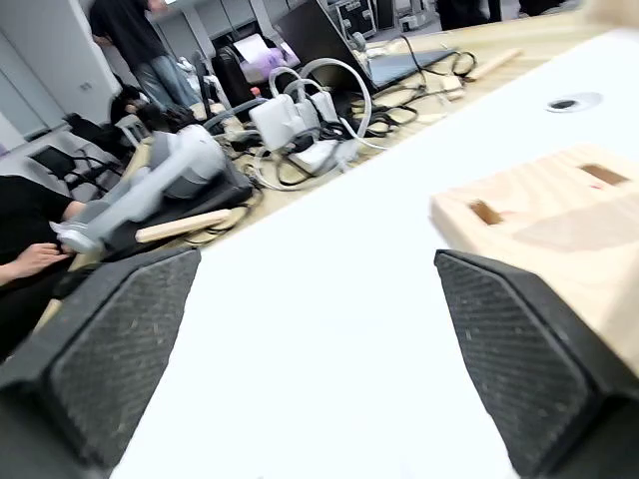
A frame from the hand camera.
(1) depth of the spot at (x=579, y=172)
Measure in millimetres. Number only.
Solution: 241
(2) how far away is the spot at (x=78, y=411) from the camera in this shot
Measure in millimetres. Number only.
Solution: 52
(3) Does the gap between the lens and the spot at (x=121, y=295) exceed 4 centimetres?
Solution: Yep
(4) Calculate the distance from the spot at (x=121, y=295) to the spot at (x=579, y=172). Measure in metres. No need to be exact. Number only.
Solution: 0.31
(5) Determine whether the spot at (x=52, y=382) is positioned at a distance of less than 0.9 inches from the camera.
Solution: Nope
